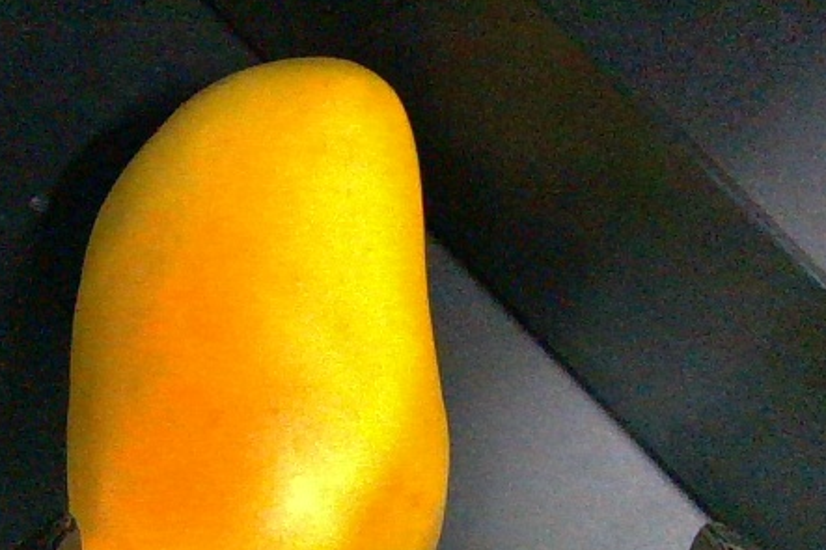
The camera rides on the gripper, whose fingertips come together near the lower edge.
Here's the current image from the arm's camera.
What's the distance between the gripper's fingertips and the smooth yellow-orange mango? In millimeters, please. No need to be exact.
25 millimetres
